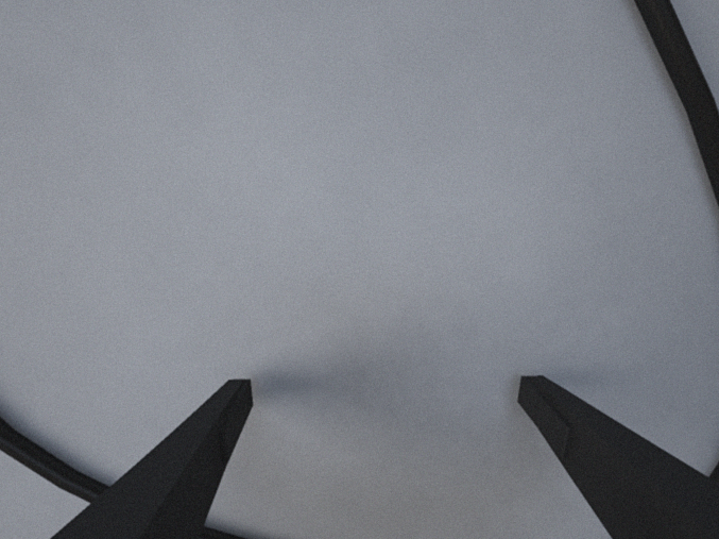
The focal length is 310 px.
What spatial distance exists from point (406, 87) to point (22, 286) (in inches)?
5.59

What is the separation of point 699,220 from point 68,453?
239 mm

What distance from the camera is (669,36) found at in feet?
0.31

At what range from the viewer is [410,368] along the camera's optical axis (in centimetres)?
11.4

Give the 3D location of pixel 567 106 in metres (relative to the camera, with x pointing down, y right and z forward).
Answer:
(-0.051, 0.066, 0.101)

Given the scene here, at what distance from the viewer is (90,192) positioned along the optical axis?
0.325 ft

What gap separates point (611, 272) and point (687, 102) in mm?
55

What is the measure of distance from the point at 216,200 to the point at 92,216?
40 millimetres

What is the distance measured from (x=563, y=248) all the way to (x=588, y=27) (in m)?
0.07

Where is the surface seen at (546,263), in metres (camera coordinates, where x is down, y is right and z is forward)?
(-0.002, 0.064, 0.109)

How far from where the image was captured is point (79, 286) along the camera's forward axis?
0.10 metres

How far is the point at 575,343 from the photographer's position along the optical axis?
4.54 inches

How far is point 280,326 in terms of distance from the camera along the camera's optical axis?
0.359 feet

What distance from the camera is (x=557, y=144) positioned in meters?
0.10

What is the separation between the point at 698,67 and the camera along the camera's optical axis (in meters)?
0.10

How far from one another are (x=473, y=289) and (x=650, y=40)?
92mm

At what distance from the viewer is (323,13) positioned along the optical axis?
9.3 cm

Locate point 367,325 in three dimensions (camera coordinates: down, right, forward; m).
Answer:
(0.020, 0.003, 0.111)
